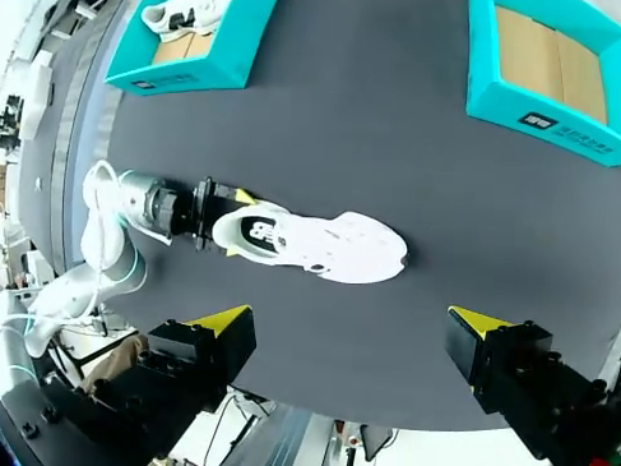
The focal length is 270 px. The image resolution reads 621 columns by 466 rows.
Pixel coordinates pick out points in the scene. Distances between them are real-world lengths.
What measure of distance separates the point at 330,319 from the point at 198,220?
0.973 ft

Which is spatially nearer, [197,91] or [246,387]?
[197,91]

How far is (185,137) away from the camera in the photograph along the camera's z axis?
0.515m

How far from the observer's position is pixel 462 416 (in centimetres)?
42.3

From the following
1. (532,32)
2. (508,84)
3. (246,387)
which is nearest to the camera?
(508,84)

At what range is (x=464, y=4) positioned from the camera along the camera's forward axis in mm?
323

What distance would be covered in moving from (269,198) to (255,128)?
13.6 cm

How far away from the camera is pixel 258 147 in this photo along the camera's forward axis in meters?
0.470

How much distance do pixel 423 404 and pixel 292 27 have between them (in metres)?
0.824

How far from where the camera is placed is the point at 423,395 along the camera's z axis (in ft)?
1.447

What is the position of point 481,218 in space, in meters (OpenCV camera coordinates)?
(0.281, -0.020, 0.379)

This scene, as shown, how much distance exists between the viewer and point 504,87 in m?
0.234

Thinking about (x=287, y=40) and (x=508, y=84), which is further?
(x=287, y=40)

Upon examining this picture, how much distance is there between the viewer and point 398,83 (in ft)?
1.277

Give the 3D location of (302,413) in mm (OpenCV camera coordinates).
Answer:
(-52, 633, 793)

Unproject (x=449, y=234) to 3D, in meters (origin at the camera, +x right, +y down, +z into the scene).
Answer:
(0.226, 0.005, 0.398)

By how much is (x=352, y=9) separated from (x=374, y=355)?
677 millimetres

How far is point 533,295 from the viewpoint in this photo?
36.2cm

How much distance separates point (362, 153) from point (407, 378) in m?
0.431

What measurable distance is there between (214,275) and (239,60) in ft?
1.378

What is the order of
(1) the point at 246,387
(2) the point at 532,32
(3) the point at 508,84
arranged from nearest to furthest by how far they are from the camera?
1. (3) the point at 508,84
2. (2) the point at 532,32
3. (1) the point at 246,387

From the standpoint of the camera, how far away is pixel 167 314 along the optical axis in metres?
0.592
